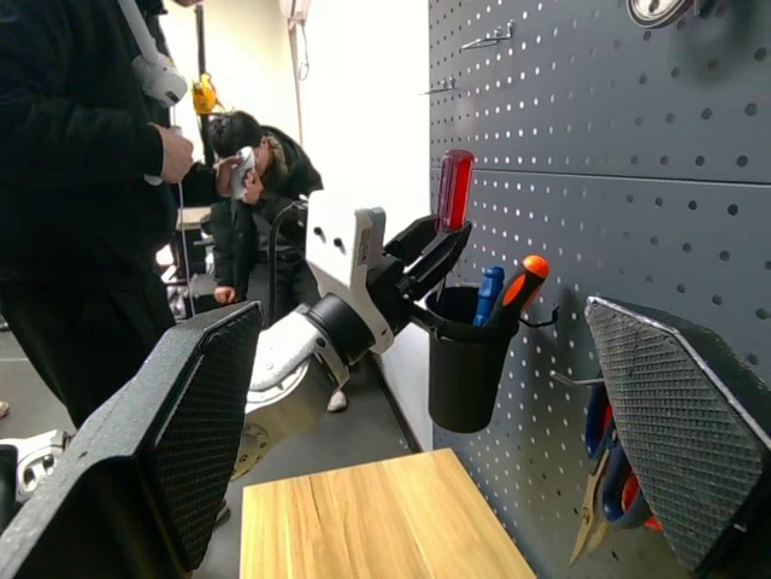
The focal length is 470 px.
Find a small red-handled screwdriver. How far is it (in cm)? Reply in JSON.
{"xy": [521, 290], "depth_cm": 38.2}
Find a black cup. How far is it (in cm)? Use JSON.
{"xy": [466, 361], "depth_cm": 39.5}
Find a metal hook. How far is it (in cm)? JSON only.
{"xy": [499, 35], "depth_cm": 43.7}
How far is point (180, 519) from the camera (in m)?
0.066
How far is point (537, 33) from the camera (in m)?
0.378
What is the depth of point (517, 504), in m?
0.537
